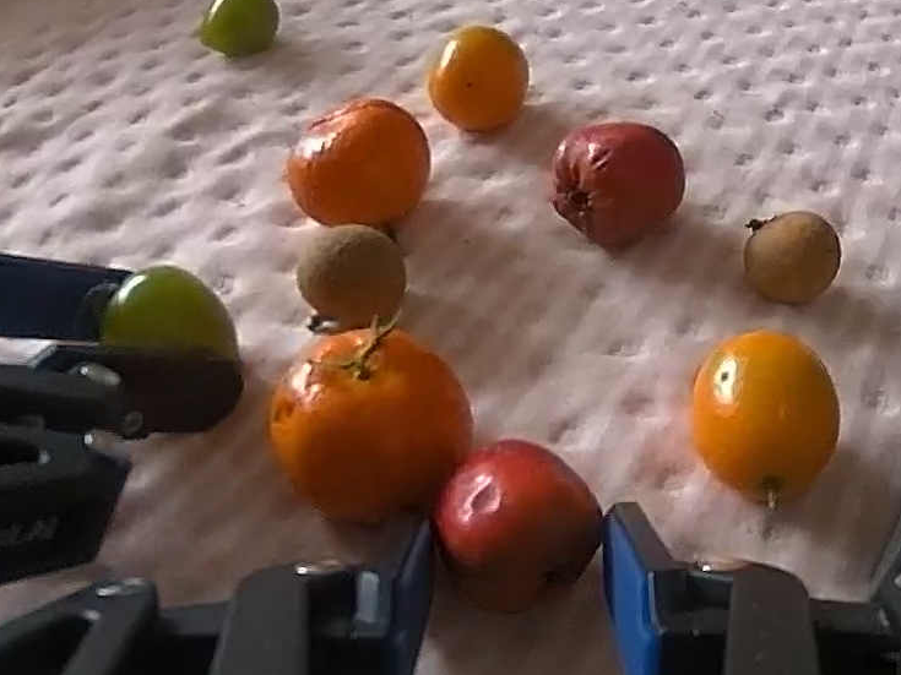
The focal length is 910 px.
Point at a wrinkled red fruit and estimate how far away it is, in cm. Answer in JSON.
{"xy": [516, 520], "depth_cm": 13.8}
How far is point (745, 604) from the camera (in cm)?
8.8
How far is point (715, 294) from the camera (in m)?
0.235
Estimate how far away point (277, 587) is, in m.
0.091
